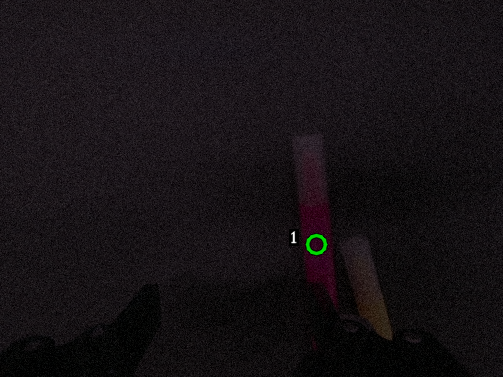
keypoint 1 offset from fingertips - 4.3 centimeters right; 3.5 centimeters up; 0.1 centimeters back
